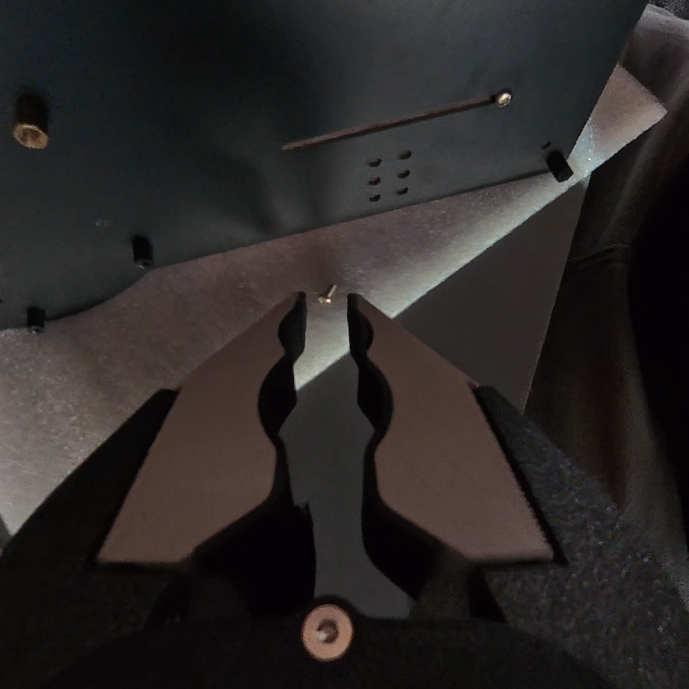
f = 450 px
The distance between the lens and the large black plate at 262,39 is 4.0 in.
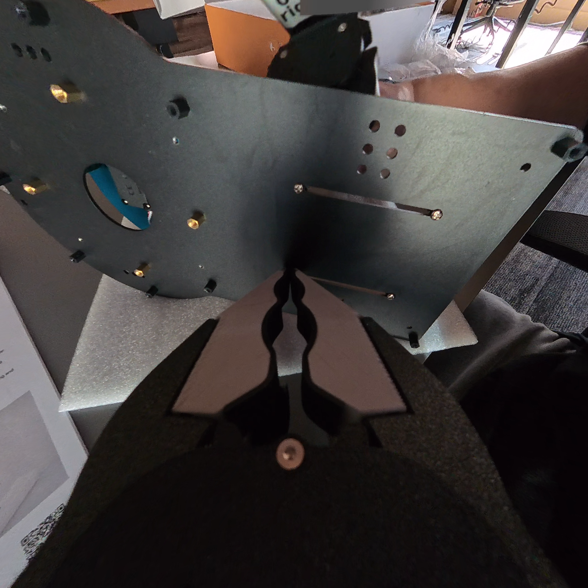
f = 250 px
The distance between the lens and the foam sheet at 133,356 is 6.8 in.
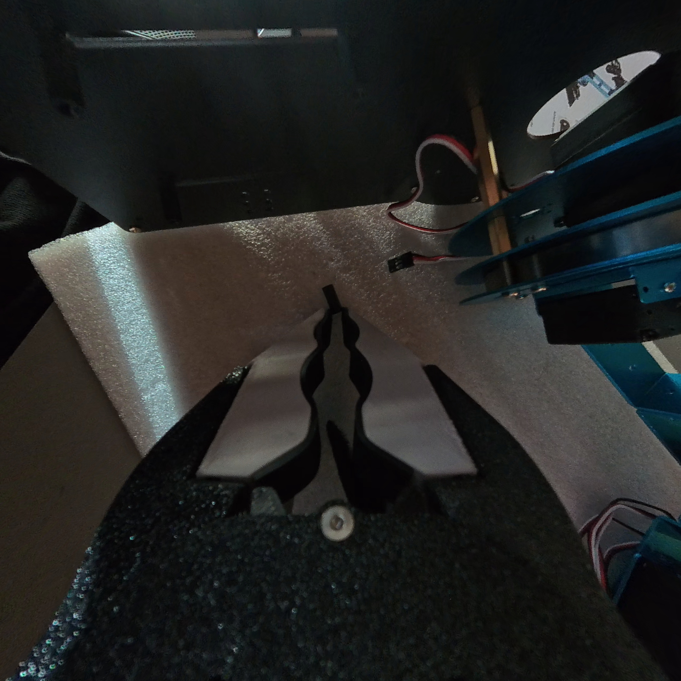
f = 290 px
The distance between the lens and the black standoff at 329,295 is 6.1 in.
